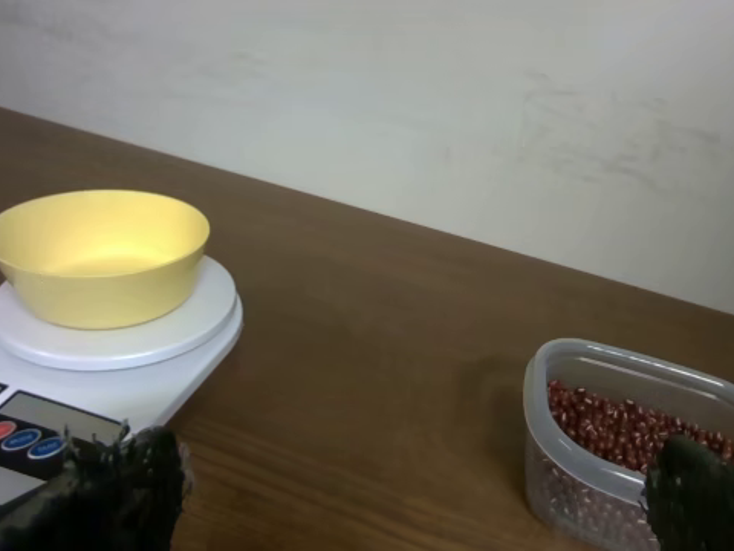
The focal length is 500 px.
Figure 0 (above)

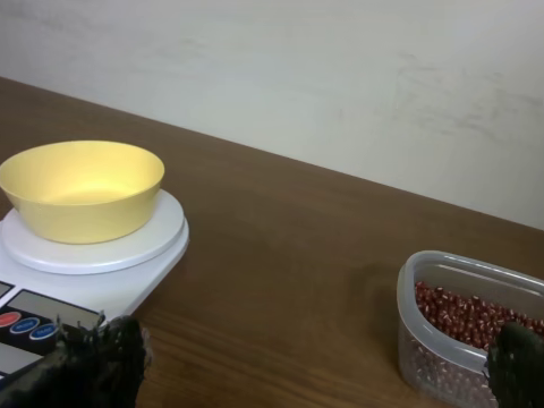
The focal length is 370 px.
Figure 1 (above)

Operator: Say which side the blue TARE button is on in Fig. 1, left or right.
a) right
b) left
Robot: b)
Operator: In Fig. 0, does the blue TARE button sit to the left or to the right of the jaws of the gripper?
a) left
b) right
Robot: a)
